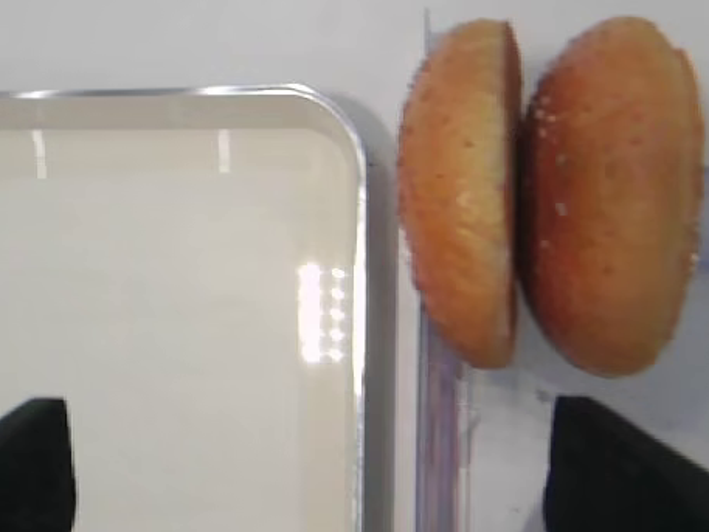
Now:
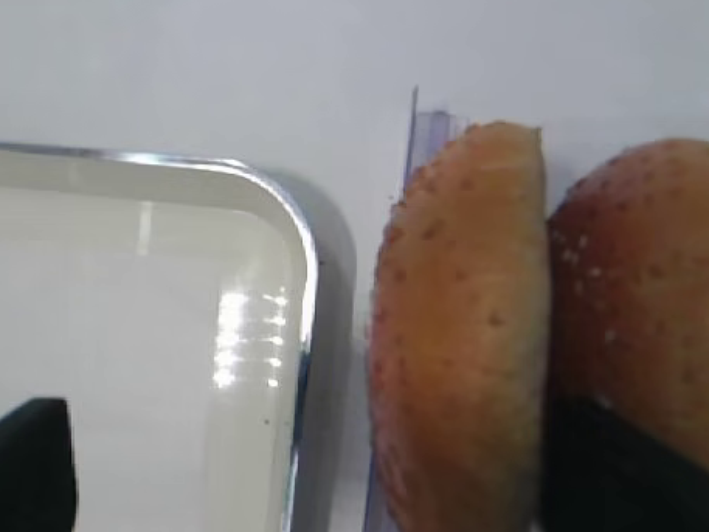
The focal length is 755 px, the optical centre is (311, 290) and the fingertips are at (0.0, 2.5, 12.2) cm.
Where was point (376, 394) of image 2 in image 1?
[402, 216]
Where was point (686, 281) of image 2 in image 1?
[606, 110]
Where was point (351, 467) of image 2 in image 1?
[407, 323]
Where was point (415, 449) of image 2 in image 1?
[427, 240]
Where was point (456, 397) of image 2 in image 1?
[448, 198]
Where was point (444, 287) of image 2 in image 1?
[436, 130]
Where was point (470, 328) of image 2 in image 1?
[454, 151]
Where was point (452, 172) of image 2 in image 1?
[440, 55]
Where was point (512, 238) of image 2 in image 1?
[480, 91]
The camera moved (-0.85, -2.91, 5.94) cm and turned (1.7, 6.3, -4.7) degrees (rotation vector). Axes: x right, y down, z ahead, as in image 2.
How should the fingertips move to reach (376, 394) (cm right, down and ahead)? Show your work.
In image 1: (402, 216)
Lens distortion: small
Corrected for the turn = (402, 216) rotated by (-1.7, -6.3, 4.7) degrees = (323, 243)
Parallax in y = 243 − 394 = -151 px
Pixels from centre = 243 − 290 = -47 px
Depth = (focal length × move down − pixels from centre × move ahead) ÷ parallax = (755 × (-2.91) − (-47) × 5.94) ÷ (-151) = (-2197.05 − (-279.18)) ÷ (-151) = -1917.87 ÷ (-151) = 12.7 cm
Right of the camera = (x − centre x) × depth ÷ focal length = (376 − 311) × 12.7 ÷ 755 = 1.1 cm
Down from the camera = (y − centre y) × depth ÷ focal length = (394 − 290) × 12.7 ÷ 755 = 1.7 cm
Offset = (right, down, depth) − fingertips = (1.1, 1.7, 12.7) − (0.0, 2.5, 12.2) = (1.1, -0.8, 0.5) cm
Between the fingers? maybe
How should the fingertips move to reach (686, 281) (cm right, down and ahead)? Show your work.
In image 1: (606, 110)
Lens distortion: small
Corrected for the turn = (606, 110) rotated by (-1.7, -6.3, 4.7) degrees = (525, 160)
Parallax in x = 525 − 686 = -161 px
Pixels from centre = 525 − 311 = 214 px
Depth = (focal length × move right − pixels from centre × move ahead) ÷ parallax = (755 × (-0.85) − 214 × 5.94) ÷ (-161) = (-641.75 − 1271.16) ÷ (-161) = -1912.91 ÷ (-161) = 11.9 cm
Right of the camera = (x − centre x) × depth ÷ focal length = (686 − 311) × 11.9 ÷ 755 = 5.9 cm
Down from the camera = (y − centre y) × depth ÷ focal length = (281 − 290) × 11.9 ÷ 755 = -0.1 cm
Offset = (right, down, depth) − fingertips = (5.9, -0.1, 11.9) − (0.0, 2.5, 12.2) = (5.9, -2.6, -0.3) cm
Between the fingers? no
